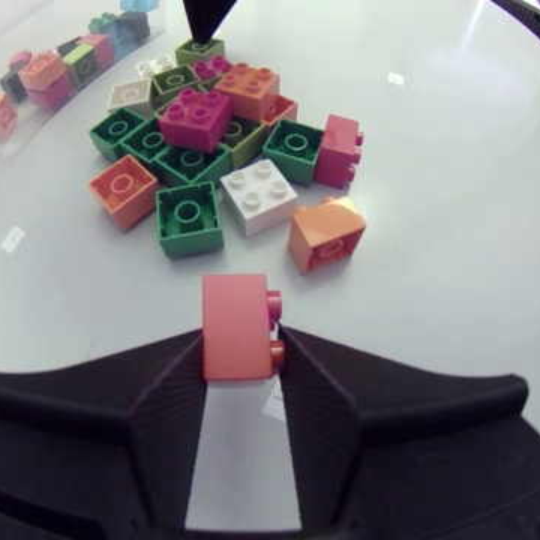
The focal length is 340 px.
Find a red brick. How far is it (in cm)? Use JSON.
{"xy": [239, 326], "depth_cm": 9.3}
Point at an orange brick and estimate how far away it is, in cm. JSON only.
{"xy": [326, 233], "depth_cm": 15.3}
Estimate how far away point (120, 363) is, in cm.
6.2
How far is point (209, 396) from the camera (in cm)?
14.7
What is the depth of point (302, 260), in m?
0.167
